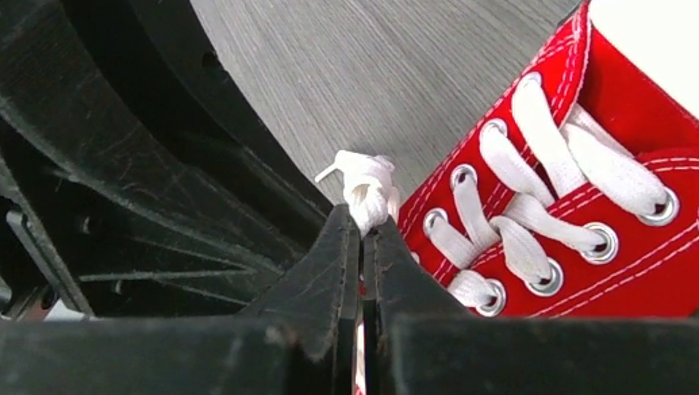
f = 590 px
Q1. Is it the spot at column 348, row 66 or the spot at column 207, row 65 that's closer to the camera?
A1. the spot at column 207, row 65

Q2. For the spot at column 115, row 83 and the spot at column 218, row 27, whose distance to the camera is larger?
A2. the spot at column 218, row 27

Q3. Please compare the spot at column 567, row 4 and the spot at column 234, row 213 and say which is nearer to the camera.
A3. the spot at column 234, row 213

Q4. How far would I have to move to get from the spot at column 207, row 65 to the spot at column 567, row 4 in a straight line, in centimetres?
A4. 12.8 cm

